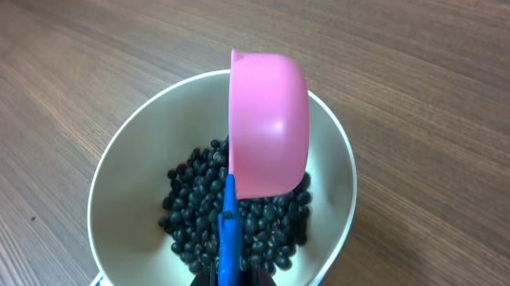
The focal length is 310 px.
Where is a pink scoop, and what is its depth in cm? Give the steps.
Position in the image: (269, 93)
Edges: (229, 124), (308, 124)
Size in pixels = 308 − 229 = 79 px
Real size ≈ 3.5 cm
Distance = focal length × real size ÷ size in pixels = 310 × 3.5 ÷ 79 = 13.7 cm
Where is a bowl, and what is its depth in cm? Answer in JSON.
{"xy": [174, 124], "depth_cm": 24.4}
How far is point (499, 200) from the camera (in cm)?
23.2
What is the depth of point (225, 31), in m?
0.388
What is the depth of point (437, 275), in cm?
22.3
